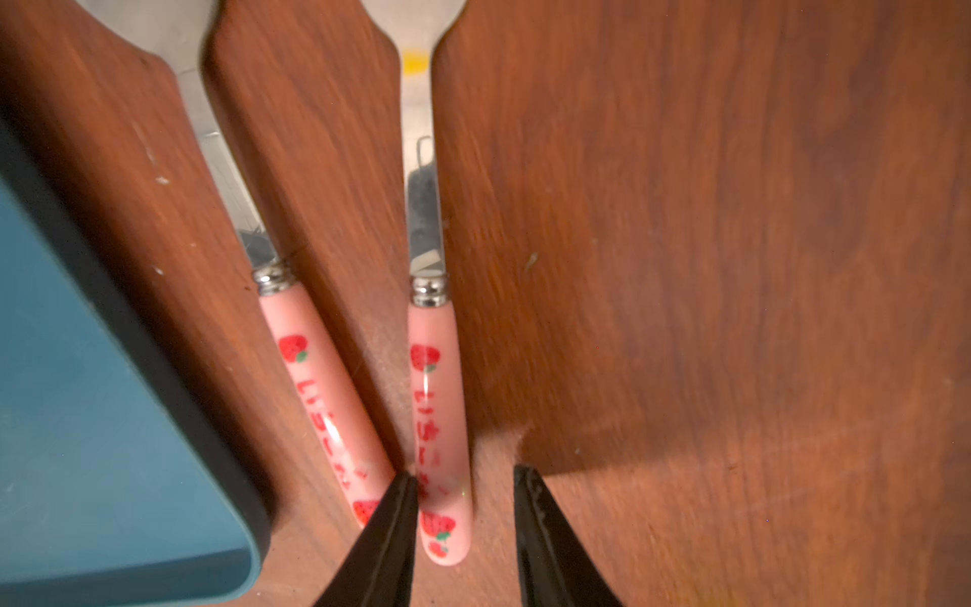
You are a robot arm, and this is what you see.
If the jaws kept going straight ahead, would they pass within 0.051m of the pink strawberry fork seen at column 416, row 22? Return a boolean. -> False
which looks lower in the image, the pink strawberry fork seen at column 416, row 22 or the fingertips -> The fingertips
